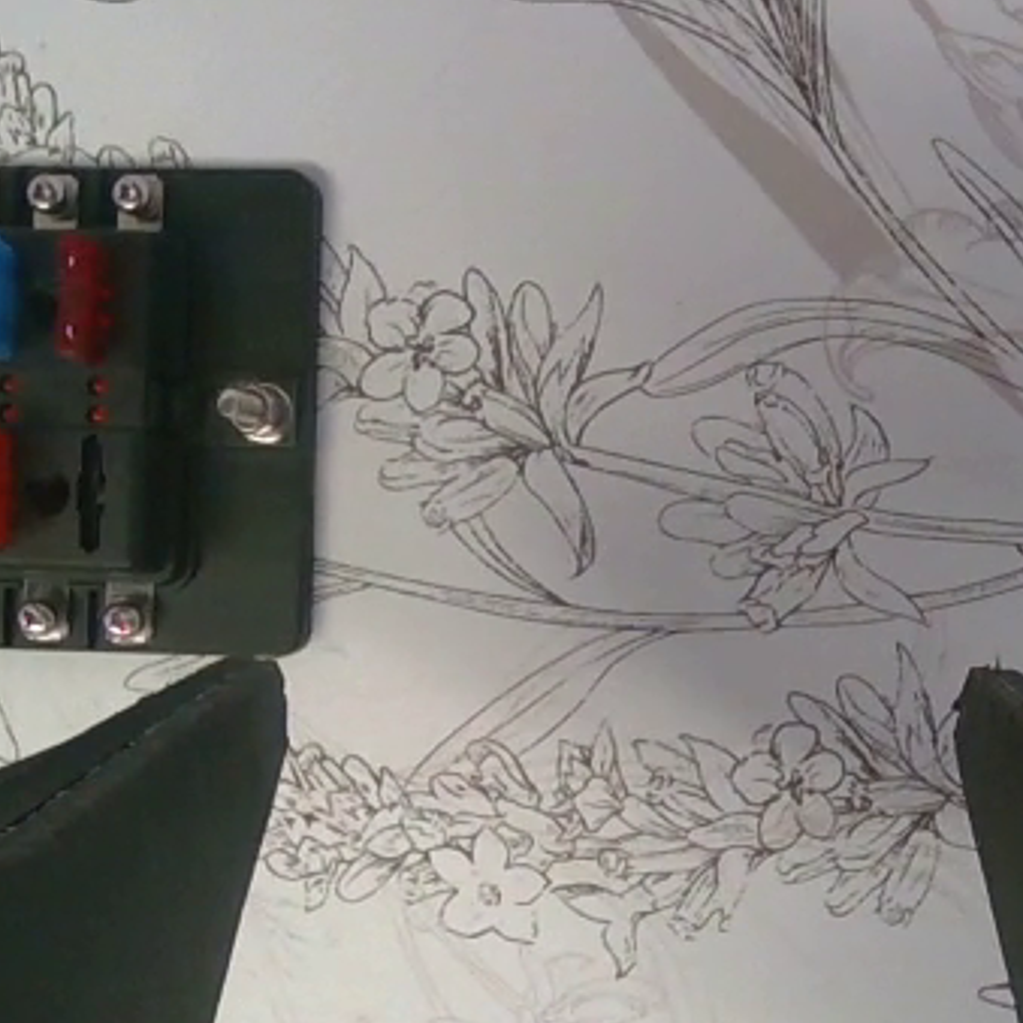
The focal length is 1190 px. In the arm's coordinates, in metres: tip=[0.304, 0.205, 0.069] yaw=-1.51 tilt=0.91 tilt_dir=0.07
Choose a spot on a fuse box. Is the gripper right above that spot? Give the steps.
Fuse box: at (119, 408)
Spot straight below the gripper: (615, 663)
Offset right in the image ≈ -0.079 m
Offset up in the image ≈ 0.043 m
Image right, in the arm's axes = (cos(yaw), sin(yaw)) = (cos(-1.51), sin(-1.51)) = (0.061, -0.998)
Image up, in the arm's axes = (-sin(yaw), cos(yaw)) = (0.998, 0.061)
Move = offset right * image right + offset up * image up = -0.079 * (0.061, -0.998) + 0.043 * (0.998, 0.061) = (0.038, 0.081) m
Target = tip + move = (0.304, 0.205) + (0.038, 0.081) = (0.342, 0.286) m
Distance to move = sqrt(0.038^2 + 0.081^2) = 0.089 m
Lined up (within 0.02 m)? 0.089 >= 0.02, so no
